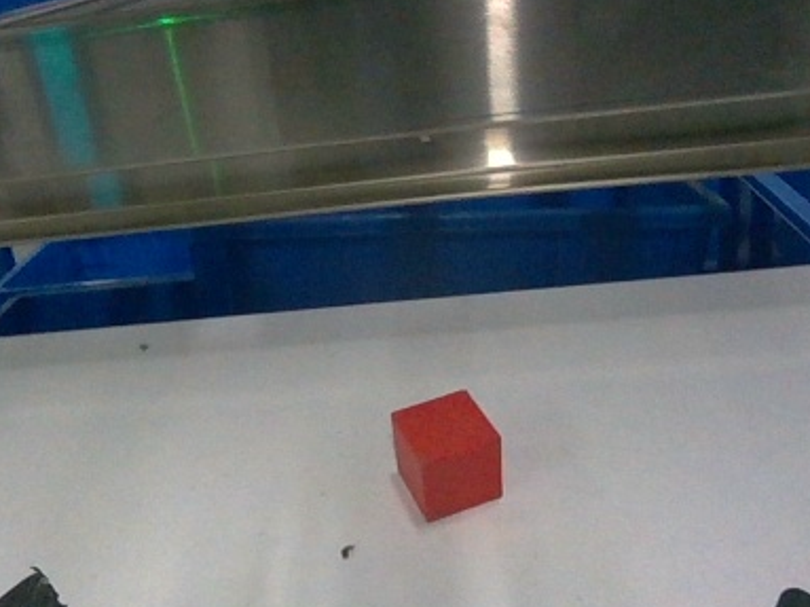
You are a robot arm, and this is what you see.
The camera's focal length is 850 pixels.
Could you tell me whether the magnetic block at (447, 443) would fit into a gap 10 centimetres wide? (yes/no) Answer: yes
